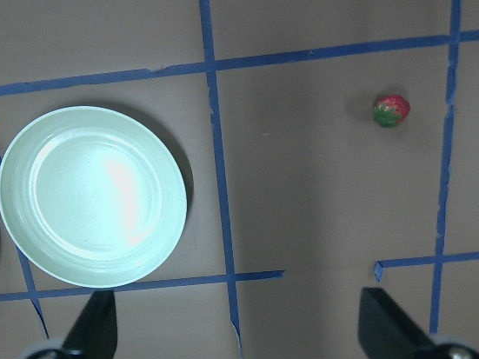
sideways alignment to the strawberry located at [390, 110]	right by 158 millimeters
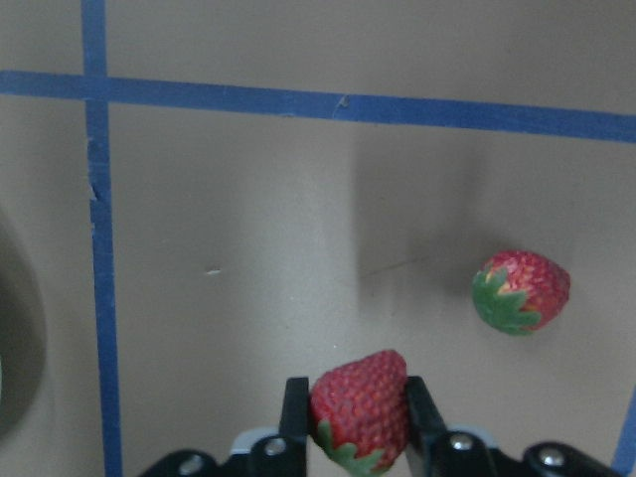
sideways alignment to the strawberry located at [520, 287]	right by 57 millimeters
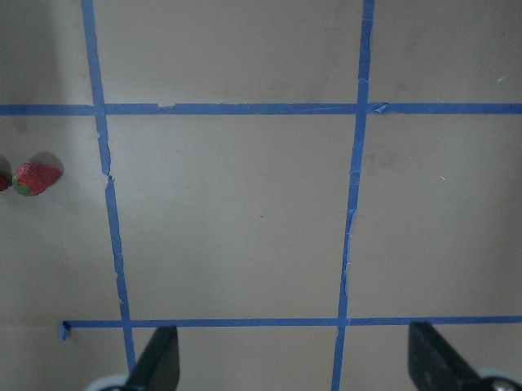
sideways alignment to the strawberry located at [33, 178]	left by 222 millimeters
